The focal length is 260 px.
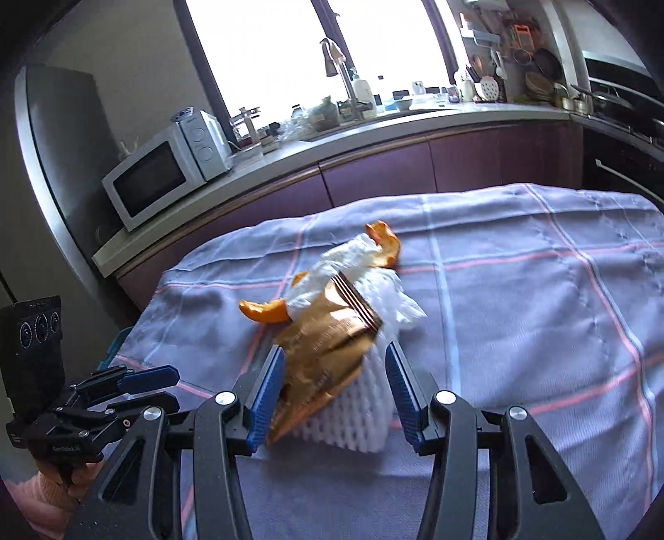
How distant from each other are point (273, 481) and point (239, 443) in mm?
99

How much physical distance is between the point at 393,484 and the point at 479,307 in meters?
0.145

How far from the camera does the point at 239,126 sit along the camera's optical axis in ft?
2.811

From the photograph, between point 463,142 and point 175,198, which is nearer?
point 463,142

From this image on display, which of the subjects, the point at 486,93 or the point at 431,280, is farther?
the point at 486,93

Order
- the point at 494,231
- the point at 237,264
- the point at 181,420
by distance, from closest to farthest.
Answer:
the point at 181,420, the point at 494,231, the point at 237,264

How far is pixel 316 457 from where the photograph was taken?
13.4 cm

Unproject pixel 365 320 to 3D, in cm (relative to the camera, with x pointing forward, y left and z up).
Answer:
(15.1, -1.9, -1.9)

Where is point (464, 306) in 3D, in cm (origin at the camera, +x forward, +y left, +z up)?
(18.7, -10.6, -1.5)

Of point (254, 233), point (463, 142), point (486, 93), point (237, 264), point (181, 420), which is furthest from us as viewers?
point (486, 93)

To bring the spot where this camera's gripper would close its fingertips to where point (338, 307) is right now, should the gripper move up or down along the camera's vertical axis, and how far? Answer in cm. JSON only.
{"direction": "up", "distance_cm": 2.4}

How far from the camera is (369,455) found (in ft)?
0.416

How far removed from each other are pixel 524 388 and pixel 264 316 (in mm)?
212

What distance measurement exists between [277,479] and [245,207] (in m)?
0.615

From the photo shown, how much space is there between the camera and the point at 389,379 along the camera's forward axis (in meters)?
0.108

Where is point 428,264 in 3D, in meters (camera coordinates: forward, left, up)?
(0.238, -0.093, 0.023)

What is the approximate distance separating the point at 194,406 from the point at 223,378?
39 mm

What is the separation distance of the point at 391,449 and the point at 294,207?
0.620 meters

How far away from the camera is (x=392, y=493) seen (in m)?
0.104

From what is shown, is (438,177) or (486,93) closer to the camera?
(438,177)

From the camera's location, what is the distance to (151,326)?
0.310m

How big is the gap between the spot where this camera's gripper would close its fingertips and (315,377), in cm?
2.3

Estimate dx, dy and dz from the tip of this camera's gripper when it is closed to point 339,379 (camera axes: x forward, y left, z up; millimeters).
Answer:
(10, -2, -16)

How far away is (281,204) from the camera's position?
633 mm

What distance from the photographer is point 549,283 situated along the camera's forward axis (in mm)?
165

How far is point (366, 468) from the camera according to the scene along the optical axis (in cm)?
12.1

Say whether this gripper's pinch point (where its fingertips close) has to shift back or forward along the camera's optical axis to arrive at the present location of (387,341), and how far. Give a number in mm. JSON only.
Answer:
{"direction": "forward", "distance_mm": 22}
